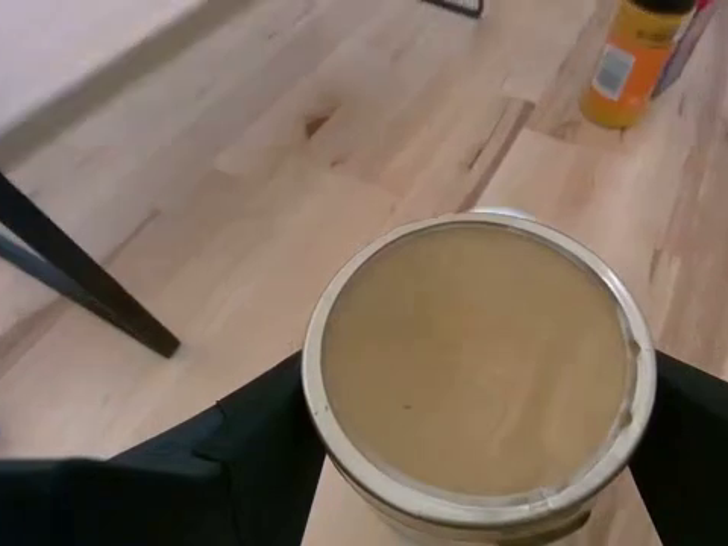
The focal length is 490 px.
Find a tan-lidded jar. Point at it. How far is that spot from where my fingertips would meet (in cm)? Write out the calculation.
Where the fingertips would meet: at (463, 363), depth ≈ 11.0 cm
Tan-lidded jar: at (480, 372), depth ≈ 8.6 cm
Ahead = object depth − fingertip depth = 8.6 − 11.0 = -2.4 cm
Right of the fingertips ≈ 0.1 cm
Down from the fingertips ≈ -0.3 cm
Distance = √(ahead² + right² + down²) = √((-2.4)² + 0.1² + (-0.3)²) = 2.4 cm
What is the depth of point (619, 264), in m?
0.310
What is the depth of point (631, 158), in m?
0.363
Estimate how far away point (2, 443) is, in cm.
23.3
